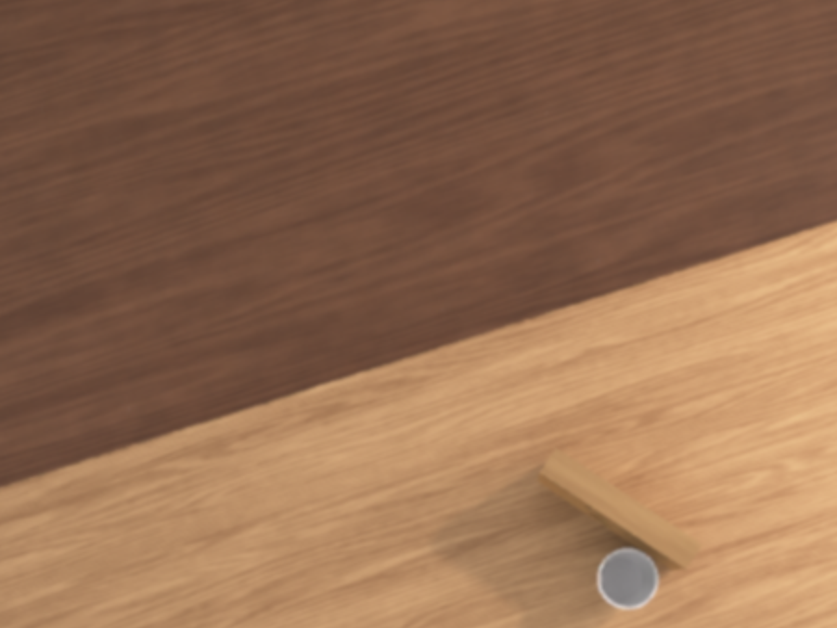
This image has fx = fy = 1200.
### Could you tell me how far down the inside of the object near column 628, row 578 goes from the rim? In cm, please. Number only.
5.2

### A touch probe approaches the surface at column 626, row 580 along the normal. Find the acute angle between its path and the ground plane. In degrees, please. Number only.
90

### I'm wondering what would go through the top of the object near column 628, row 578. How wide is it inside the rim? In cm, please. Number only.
4.7

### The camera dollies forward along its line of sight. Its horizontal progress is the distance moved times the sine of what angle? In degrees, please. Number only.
13

